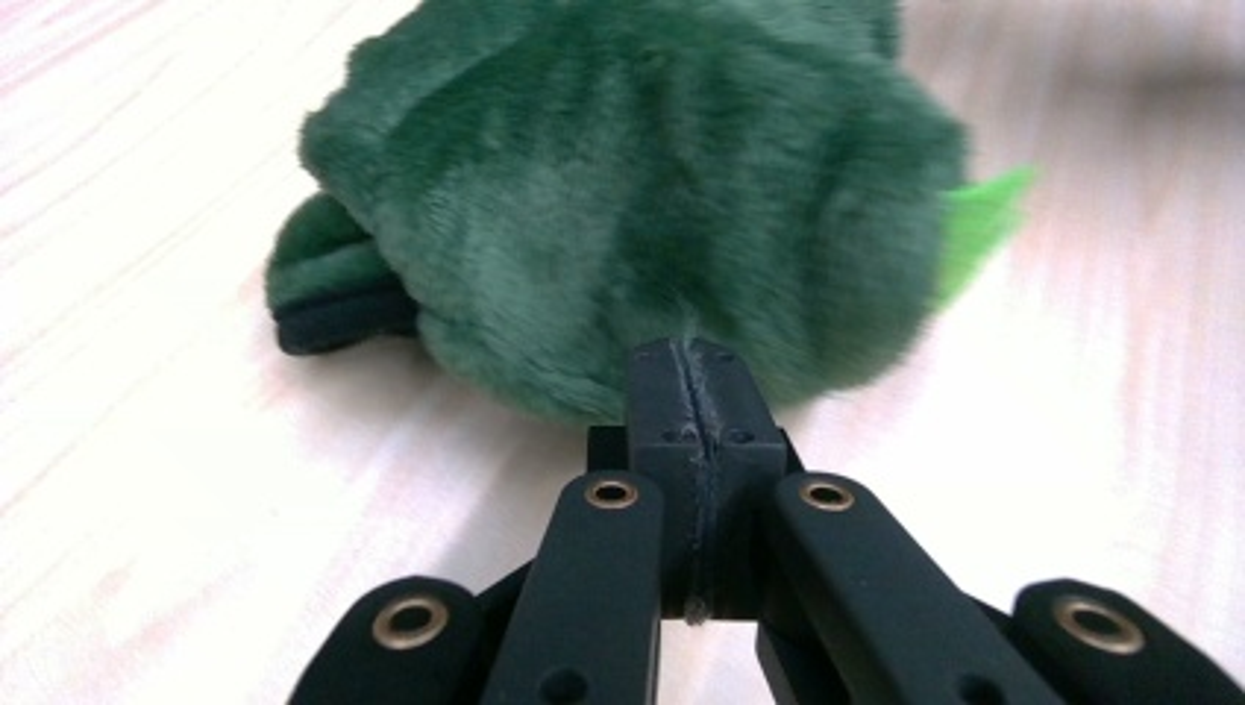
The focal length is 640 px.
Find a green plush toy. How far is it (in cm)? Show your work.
Pixel: (621, 171)
Edges: (295, 211), (1011, 211)
Apparent span = 1011 - 295 = 716 px
Actual span ≈ 13.2 cm
Distance = focal length * actual span / apparent span = 640 * 13.2 / 716 = 11.8 cm
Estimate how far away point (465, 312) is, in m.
0.116
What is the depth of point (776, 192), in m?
0.100
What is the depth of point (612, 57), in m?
0.114
